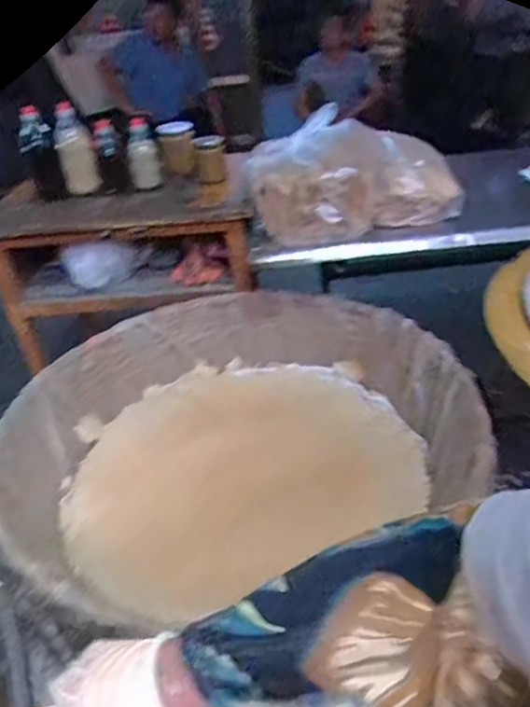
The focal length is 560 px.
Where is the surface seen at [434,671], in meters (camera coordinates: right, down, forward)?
(0.101, 0.190, 0.338)

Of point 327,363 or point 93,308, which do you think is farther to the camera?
point 93,308

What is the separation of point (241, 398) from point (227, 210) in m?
0.41

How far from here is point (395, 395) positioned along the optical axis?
3.666 feet

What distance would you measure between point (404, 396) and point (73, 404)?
0.64 m

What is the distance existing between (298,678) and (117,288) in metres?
1.07

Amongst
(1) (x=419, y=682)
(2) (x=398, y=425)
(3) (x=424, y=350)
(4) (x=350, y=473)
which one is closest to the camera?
(1) (x=419, y=682)

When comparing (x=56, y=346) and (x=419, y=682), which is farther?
(x=56, y=346)

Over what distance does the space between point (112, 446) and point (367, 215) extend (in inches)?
26.41

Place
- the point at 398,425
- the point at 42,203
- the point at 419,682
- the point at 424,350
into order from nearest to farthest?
the point at 419,682 < the point at 424,350 < the point at 398,425 < the point at 42,203

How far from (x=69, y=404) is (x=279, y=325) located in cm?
45.8

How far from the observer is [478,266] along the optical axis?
3.639ft

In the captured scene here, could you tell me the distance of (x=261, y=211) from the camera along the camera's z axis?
1109 millimetres

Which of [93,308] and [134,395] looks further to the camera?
[93,308]

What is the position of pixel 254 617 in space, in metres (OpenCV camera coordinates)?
(-0.007, 0.174, 0.372)

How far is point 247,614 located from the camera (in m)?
0.38

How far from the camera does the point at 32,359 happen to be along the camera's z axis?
137.6 centimetres

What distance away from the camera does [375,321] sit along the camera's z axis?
1.12 m

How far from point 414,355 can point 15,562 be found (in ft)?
2.38

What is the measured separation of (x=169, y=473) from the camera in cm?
118.4

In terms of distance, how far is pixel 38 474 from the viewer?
0.95m

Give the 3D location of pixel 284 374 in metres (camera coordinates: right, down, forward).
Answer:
(0.042, 0.046, 1.247)

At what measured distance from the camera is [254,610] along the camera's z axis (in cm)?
37.8
